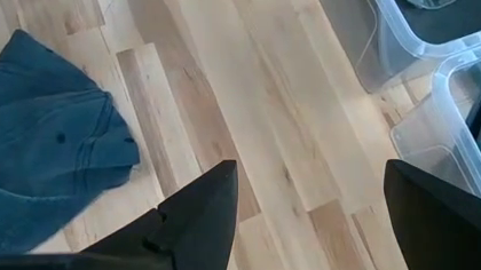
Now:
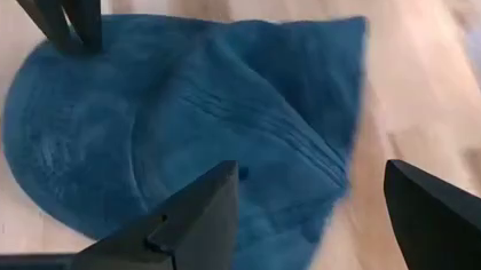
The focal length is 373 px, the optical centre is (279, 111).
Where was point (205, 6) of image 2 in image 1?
[219, 148]
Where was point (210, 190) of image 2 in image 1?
on the gripper
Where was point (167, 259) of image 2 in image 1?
on the gripper
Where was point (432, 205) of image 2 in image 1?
on the gripper
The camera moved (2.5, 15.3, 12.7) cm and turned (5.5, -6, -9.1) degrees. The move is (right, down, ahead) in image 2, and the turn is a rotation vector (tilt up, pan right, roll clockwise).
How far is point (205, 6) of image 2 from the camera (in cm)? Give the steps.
Same point in image 1: (219, 148)
Lens distortion: small
With the camera's turn undone = (219, 148) rotated by (-5.5, 6, 9.1) degrees = (250, 177)
Parallax in y = 177 - 6 = 171 px
Pixels from centre = 177 - 111 = 66 px
Depth = (focal length * move down - pixels from centre * move ahead) / parallax = (373 * 15.3 - 66 * 12.7) / 171 = (5706.9 - 838.2) / 171 = 4868.7 / 171 = 28.5 cm
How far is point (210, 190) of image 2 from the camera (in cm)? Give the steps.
Same point in image 1: it moves with the camera, so can't triangulate
Depth ≈ 8.2 cm
